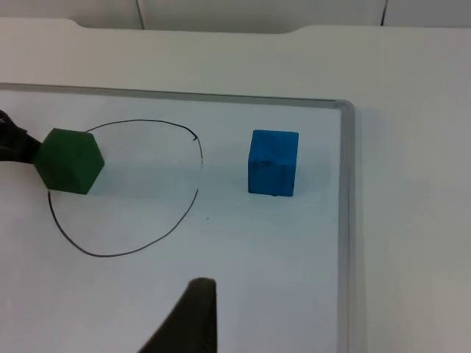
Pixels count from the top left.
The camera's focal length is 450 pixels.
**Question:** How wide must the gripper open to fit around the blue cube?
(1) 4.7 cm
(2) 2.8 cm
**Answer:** 1

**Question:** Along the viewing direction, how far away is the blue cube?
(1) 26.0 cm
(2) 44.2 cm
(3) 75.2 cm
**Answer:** 2

